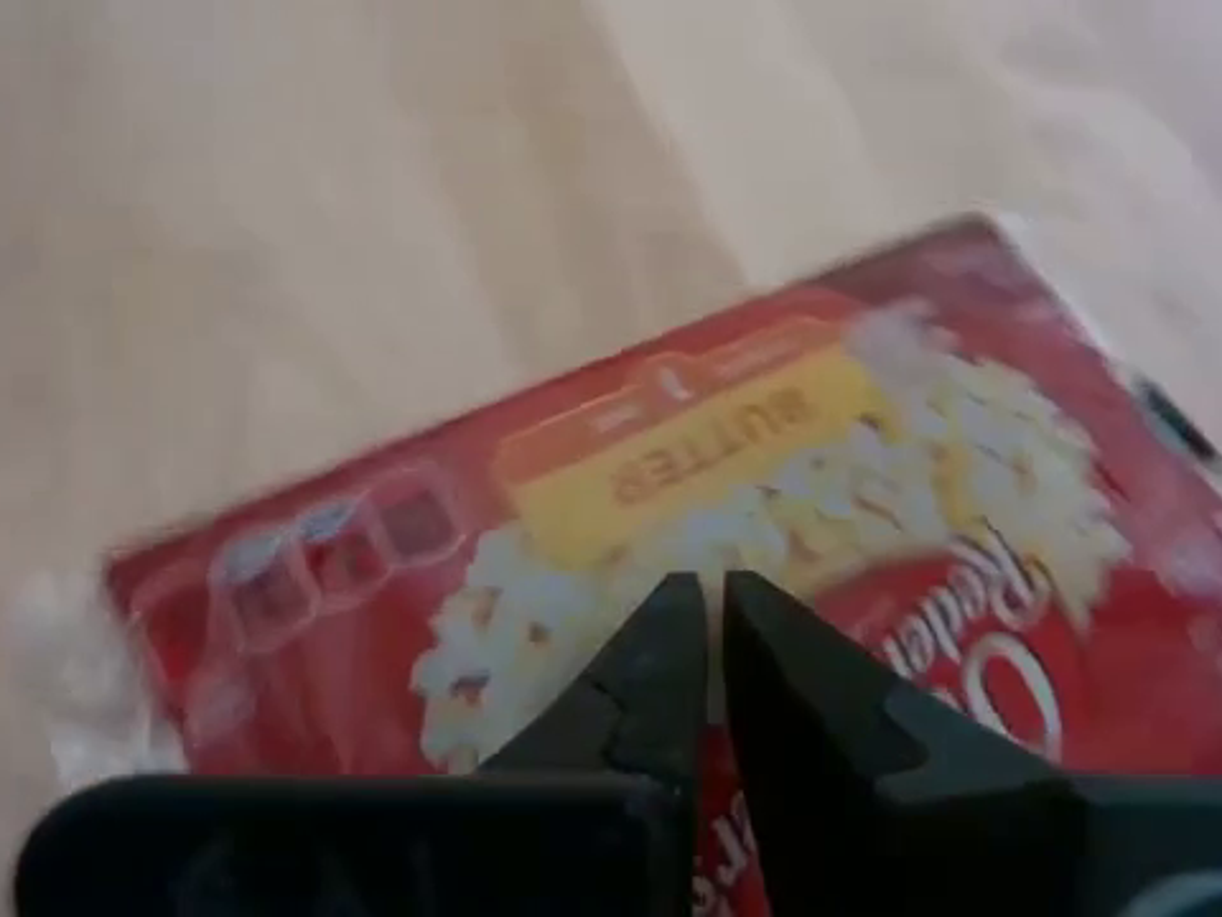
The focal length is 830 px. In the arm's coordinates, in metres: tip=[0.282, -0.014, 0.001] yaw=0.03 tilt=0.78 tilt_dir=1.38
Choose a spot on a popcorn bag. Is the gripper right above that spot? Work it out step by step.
Popcorn bag: at (749, 533)
Where the gripper would land: (672, 631)
Error right in the image ≈ 0.006 m
Error up in the image ≈ 0.011 m
Image right, in the arm's axes = (cos(yaw), sin(yaw)) = (cos(0.03), sin(0.03)) = (1.000, 0.030)
Image up, in the arm's axes = (-sin(yaw), cos(yaw)) = (-0.030, 1.000)
Move = error right * image right + error up * image up = 0.006 * (1.000, 0.030) + 0.011 * (-0.030, 1.000) = (0.006, 0.011) m
Target = tip + move = (0.282, -0.014) + (0.006, 0.011) = (0.288, -0.003) m
Distance to move = sqrt(0.006^2 + 0.011^2) = 0.013 m
Lined up (within 0.02 m)? 0.013 < 0.02, so yes
